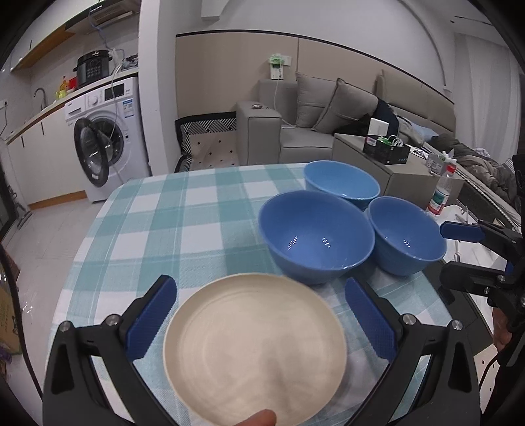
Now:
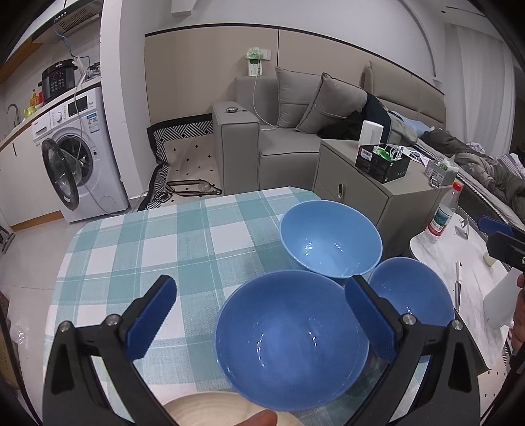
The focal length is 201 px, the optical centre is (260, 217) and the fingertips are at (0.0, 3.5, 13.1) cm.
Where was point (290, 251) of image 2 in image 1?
[314, 183]
